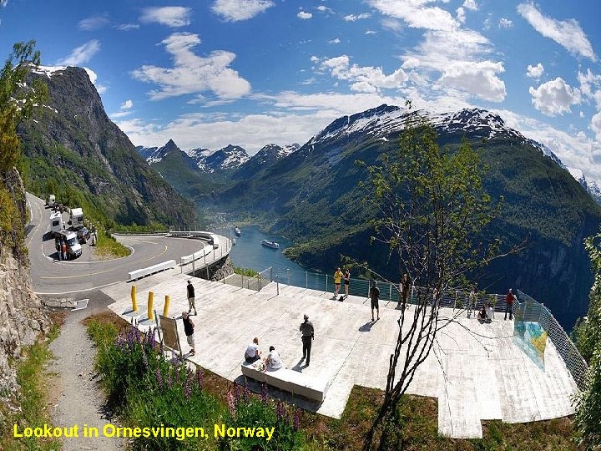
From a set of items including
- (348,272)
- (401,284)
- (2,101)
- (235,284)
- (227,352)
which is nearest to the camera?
(401,284)

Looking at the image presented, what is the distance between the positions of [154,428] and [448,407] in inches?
300

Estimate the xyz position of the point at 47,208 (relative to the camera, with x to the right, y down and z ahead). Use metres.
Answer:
(-42.12, -2.85, 63.47)

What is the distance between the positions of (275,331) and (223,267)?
16748 millimetres

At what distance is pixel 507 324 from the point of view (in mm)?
16188

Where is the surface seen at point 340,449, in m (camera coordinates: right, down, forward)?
(0.97, 5.50, 9.36)

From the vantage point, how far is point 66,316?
17.5 m

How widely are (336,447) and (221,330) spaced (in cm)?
760

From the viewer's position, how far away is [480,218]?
8.65 meters

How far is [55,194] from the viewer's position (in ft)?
237

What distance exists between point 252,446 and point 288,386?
11.2 ft

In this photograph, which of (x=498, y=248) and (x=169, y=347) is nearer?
(x=498, y=248)

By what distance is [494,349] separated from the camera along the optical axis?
45.5 feet

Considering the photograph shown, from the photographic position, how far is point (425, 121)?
9.25m

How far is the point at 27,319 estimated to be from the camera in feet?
46.6

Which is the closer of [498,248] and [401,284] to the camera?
[498,248]

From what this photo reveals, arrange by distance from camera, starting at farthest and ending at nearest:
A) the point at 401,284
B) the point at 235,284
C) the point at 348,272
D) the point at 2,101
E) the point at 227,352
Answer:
the point at 2,101 > the point at 235,284 > the point at 348,272 > the point at 227,352 > the point at 401,284

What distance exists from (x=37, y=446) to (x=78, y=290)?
1509 centimetres

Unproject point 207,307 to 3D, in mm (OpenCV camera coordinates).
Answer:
(-4457, 3938, 18281)

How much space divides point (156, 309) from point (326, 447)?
11.8 m

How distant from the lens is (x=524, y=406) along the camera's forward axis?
424 inches

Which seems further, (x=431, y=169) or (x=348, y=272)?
(x=348, y=272)

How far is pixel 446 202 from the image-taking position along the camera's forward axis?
9039 millimetres
